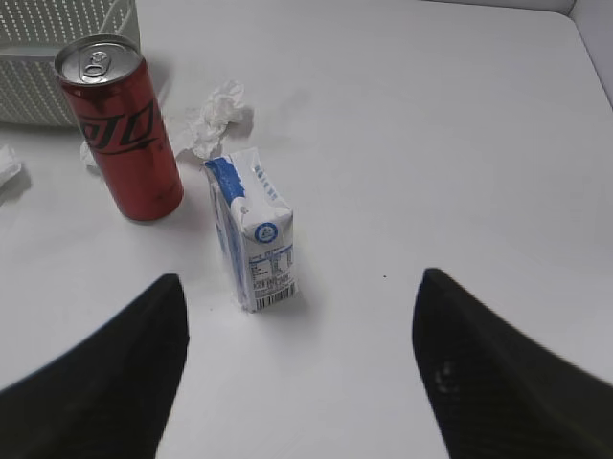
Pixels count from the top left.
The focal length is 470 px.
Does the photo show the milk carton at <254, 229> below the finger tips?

no

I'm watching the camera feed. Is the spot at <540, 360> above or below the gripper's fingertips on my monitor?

below

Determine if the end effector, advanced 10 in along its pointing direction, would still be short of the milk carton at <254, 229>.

no

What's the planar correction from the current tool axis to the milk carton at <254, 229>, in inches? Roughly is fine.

left by 1 / down by 2

